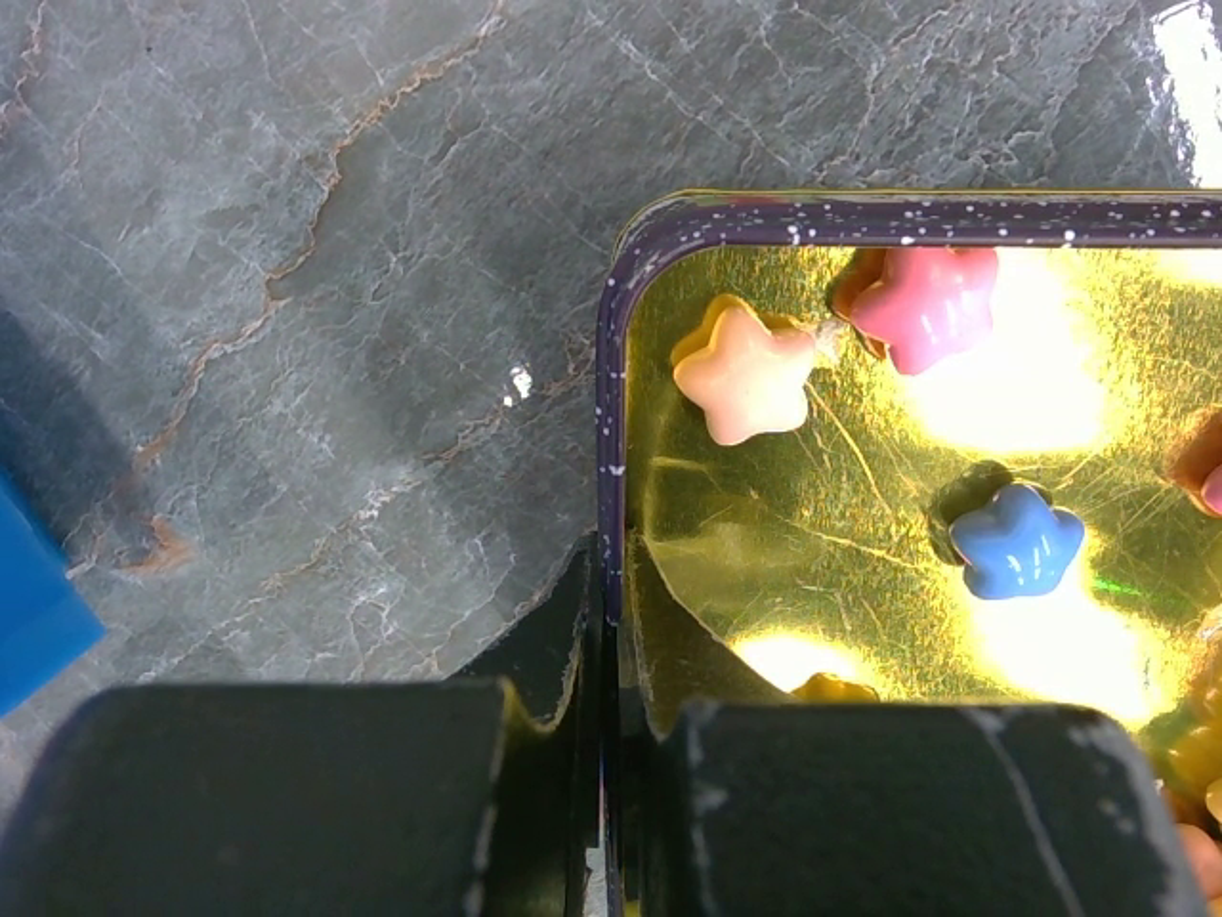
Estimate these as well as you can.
The span of the blue star at pixel (1020,543) from edge to edge is 0.8 in.
The photo places the pink star at pixel (927,306) at a depth of 4.8 in.
